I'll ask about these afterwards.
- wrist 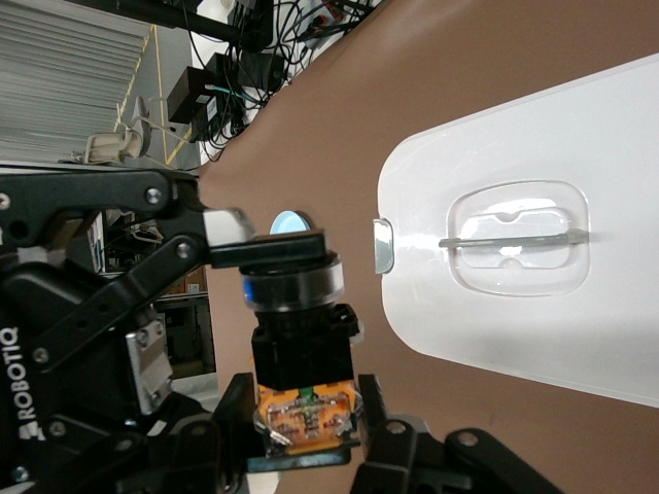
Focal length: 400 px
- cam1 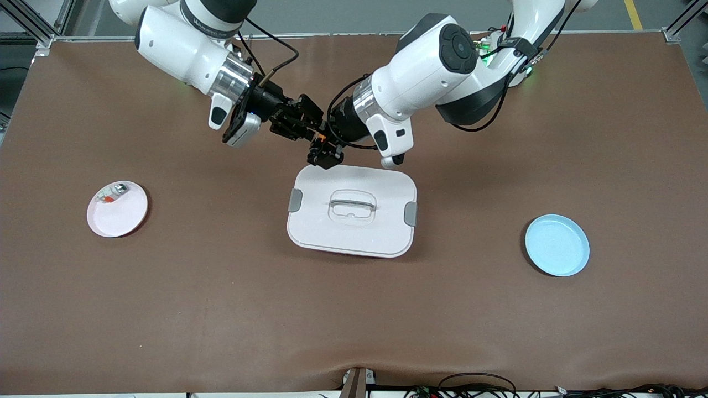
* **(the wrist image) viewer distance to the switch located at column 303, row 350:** 131 mm
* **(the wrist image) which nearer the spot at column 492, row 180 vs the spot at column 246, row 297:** The spot at column 246, row 297
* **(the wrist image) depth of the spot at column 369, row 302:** 717 mm
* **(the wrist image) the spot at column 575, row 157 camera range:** 301 mm
